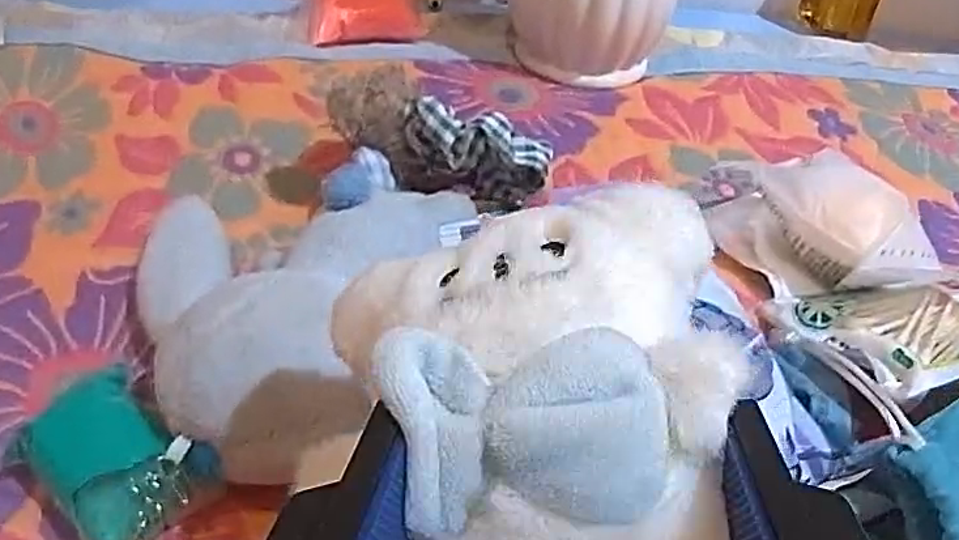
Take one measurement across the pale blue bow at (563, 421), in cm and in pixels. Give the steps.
Physical span ≈ 3.5 cm
Endpoints: (404, 435), (667, 413)
Span in the image = √((667 − 404)² + (435 − 413)²) = 264 px
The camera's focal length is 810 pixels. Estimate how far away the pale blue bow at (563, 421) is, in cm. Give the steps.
Distance from the camera = focal length × physical span ÷ span in the image = 810 × 3.5 ÷ 264 = 10.7 cm
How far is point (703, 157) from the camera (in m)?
0.393
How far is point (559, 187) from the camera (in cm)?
35.3
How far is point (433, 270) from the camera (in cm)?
13.8
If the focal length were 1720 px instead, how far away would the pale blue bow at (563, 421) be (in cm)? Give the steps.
Distance from the camera = focal length × physical span ÷ span in the image = 1720 × 3.5 ÷ 264 = 22.8 cm
